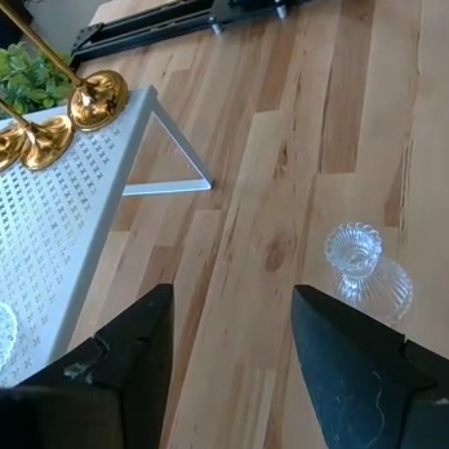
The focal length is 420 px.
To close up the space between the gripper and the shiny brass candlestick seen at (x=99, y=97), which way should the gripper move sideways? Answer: left
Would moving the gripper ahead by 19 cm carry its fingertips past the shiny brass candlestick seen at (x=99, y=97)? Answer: nope
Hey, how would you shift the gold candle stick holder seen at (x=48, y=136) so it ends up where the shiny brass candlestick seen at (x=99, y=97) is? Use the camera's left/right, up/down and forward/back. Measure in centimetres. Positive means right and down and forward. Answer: (+5.7, -3.0, -2.6)
